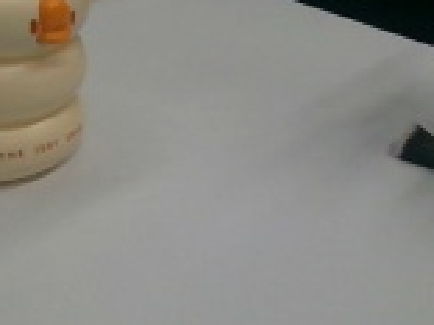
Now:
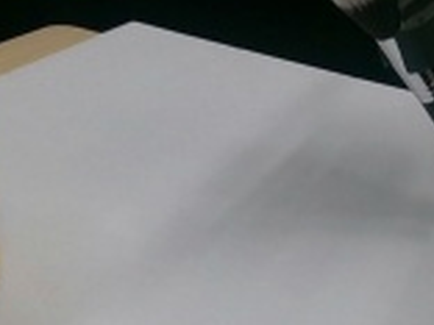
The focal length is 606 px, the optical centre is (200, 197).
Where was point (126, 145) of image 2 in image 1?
[198, 66]
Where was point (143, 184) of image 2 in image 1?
[209, 96]
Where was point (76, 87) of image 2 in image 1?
[157, 18]
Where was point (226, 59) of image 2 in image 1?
[297, 13]
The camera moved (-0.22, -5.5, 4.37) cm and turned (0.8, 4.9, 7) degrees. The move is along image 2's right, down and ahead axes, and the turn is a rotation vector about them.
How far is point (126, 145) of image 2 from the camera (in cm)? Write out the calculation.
Match in image 1: (198, 66)
Lens distortion: small
With the camera's turn undone = (198, 66) rotated by (-0.8, -4.9, -7) degrees = (131, 79)
Parallax in y = 79 - 145 = -66 px
Pixels from centre = 79 - 197 = -118 px
Depth = (focal length * move down - pixels from centre * move ahead) / parallax = (606 * (-5.5) - (-118) * 4.37) / (-66) = (-3333 - (-515.66)) / (-66) = -2817.34 / (-66) = 42.7 cm
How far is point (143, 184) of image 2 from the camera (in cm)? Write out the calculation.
Match in image 1: (209, 96)
Lens distortion: small
With the camera's turn undone = (209, 96) rotated by (-0.8, -4.9, -7) degrees = (145, 107)
Parallax in y = 107 - 184 = -77 px
Pixels from centre = 107 - 197 = -90 px
Depth = (focal length * move down - pixels from centre * move ahead) / parallax = (606 * (-5.5) - (-90) * 4.37) / (-77) = (-3333 - (-393.3)) / (-77) = -2939.7 / (-77) = 38.2 cm
